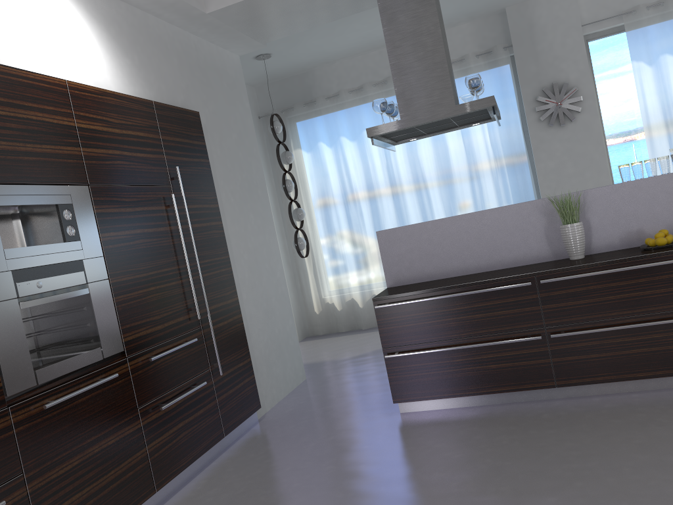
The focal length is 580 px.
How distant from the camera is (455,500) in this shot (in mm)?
2779

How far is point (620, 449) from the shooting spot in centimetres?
295

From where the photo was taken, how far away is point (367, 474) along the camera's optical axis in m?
3.26

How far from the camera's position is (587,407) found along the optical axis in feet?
11.7

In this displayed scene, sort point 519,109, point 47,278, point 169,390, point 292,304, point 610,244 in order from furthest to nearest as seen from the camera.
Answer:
point 292,304 → point 519,109 → point 610,244 → point 169,390 → point 47,278

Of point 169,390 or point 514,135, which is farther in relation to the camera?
point 514,135

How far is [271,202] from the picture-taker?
7.81 metres

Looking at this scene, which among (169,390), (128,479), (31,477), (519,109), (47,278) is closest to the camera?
(31,477)

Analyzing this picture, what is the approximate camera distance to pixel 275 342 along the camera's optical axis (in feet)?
17.2

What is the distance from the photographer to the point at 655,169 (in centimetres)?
391

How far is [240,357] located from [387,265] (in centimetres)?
134

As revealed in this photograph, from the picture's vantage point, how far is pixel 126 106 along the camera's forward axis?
12.2 feet

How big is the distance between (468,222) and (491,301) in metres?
0.71

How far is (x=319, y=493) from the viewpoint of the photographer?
124 inches

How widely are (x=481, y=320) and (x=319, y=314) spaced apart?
4.20 metres

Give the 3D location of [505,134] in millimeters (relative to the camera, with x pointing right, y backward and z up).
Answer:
(2017, -6945, 1406)

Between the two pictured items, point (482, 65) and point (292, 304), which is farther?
point (292, 304)

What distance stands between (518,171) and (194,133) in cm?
408

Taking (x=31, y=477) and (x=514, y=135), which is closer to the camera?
(x=31, y=477)

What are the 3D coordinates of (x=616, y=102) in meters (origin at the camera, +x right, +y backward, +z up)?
(3.24, -6.73, 1.73)

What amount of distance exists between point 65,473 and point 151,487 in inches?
25.6

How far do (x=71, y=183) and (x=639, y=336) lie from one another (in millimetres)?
3444

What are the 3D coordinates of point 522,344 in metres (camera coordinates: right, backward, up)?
(1.21, -3.81, -0.60)
